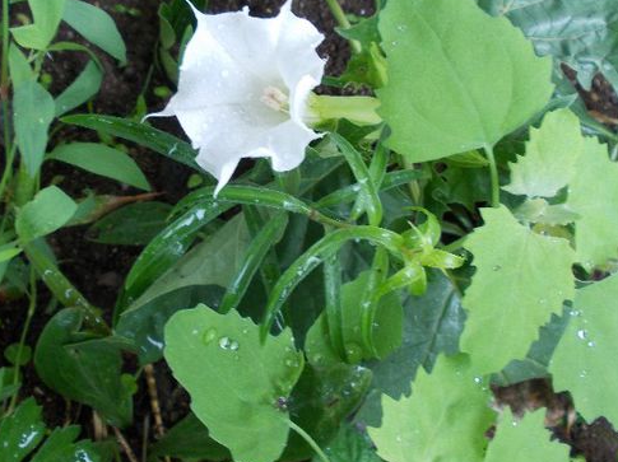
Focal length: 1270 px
Work out which of the dry stick seen at (154, 400) and the broad green leaf seen at (454, 74) is closer to the camera.
Answer:
The broad green leaf
I'd like to know the distance between the dry stick seen at (154, 400) and the broad green leaf seen at (454, 74).
Answer:
19.9 centimeters
Need depth of the green stem seen at (493, 177) from the camera.
Answer:
40.3 centimeters
